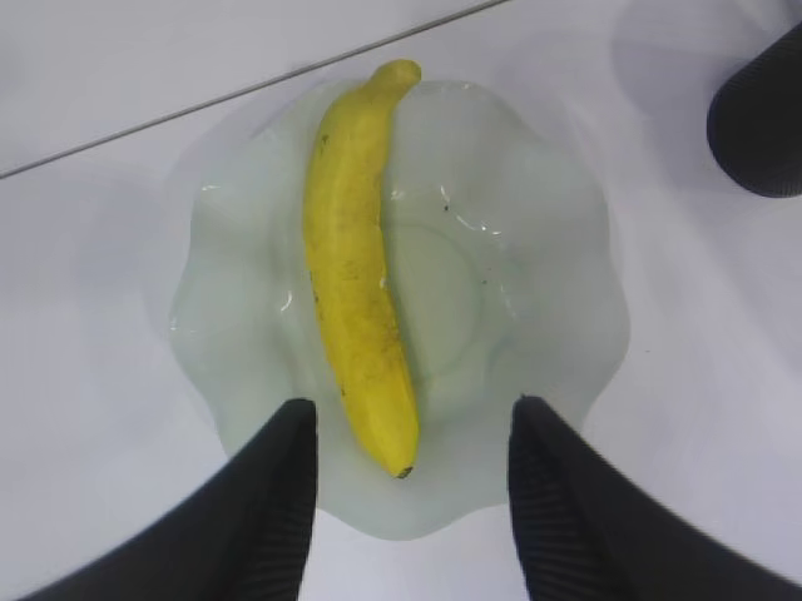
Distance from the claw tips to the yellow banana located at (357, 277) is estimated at 19 cm.
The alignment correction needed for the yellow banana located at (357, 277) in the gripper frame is 3 cm to the left and 4 cm down.
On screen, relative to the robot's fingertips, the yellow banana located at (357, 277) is higher.
